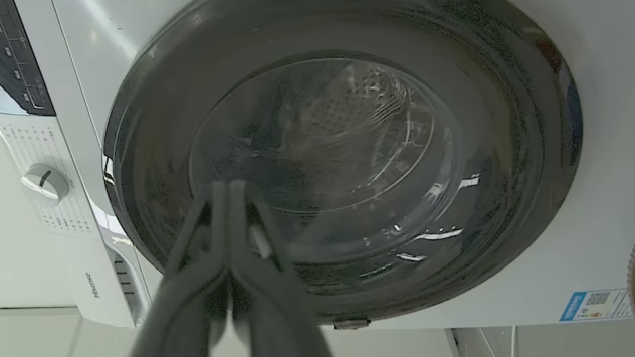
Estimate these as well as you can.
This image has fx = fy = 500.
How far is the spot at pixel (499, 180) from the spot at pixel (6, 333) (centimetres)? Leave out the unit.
162.3
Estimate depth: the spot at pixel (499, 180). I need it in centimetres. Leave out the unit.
56.2
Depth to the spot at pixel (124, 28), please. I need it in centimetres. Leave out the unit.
43.9
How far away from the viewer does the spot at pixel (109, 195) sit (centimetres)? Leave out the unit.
52.4
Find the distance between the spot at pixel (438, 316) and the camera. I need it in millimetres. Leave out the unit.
760
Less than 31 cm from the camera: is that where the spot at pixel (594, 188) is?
Nope.
